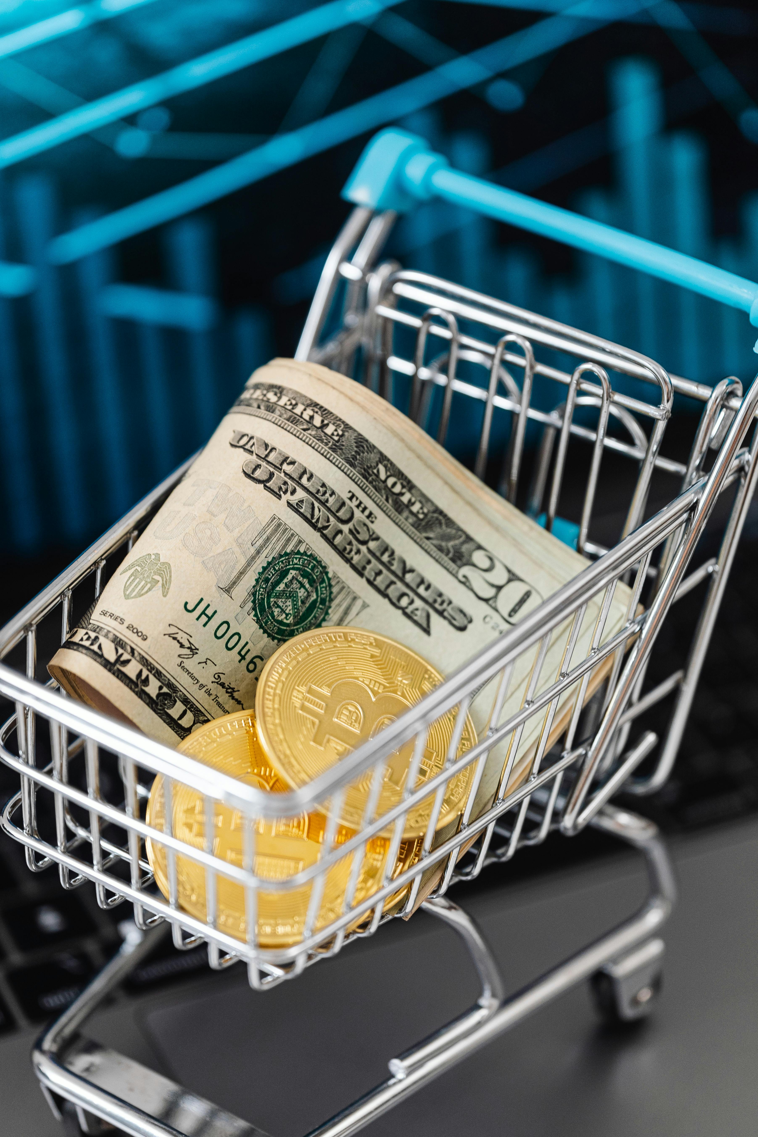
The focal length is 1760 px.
distance the spot at pixel x=732, y=827 and the gold coin at x=268, y=842
I need it in cm. A rough figure will do. Leave out the unit. 16
What is the depth value of the black keyboard key at x=167, y=965, in cm? A rough figure will do. Leave out the unit. 35
Of the stack of gold coins at x=292, y=755 and the cart wheel at x=630, y=984, which has the smaller depth? stack of gold coins
